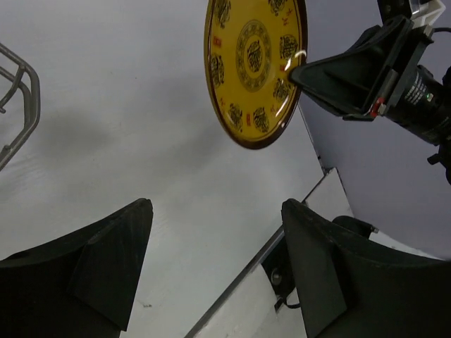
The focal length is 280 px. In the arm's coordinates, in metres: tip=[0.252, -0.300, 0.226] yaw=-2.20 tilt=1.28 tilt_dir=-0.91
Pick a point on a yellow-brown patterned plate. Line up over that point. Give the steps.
Yellow-brown patterned plate: pixel (256, 38)
Going straight down, the gripper lands at: (87, 227)
Error right in the image ≈ 0.053 m
Error up in the image ≈ 0.148 m
Image right, in the arm's axes = (cos(yaw), sin(yaw)) = (cos(-2.20), sin(-2.20)) = (-0.589, -0.808)
Image up, in the arm's axes = (-sin(yaw), cos(yaw)) = (0.808, -0.589)
Move = error right × image right + error up × image up = 0.053 × (-0.589, -0.808) + 0.148 × (0.808, -0.589) = (0.088, -0.130) m
Goal = tip + move = (0.252, -0.300) + (0.088, -0.130) = (0.340, -0.430) m
Length of the move = √(0.088² + (-0.130)²) = 0.157 m
Already lined up (within 0.02 m)? 0.157 ≥ 0.02, so no
